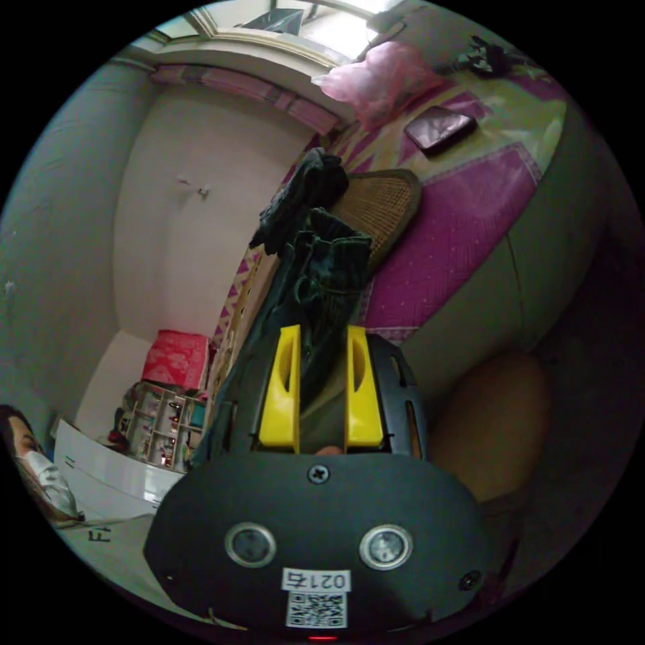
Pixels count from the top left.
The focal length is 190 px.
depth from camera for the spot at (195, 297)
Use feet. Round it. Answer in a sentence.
I'd say 8 feet.
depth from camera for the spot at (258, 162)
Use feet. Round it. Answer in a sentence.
I'd say 5 feet.
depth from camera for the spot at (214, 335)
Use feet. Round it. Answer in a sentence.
I'd say 10 feet.
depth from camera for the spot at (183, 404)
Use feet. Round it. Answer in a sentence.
I'd say 8 feet.
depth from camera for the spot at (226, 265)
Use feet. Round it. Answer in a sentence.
I'd say 8 feet.
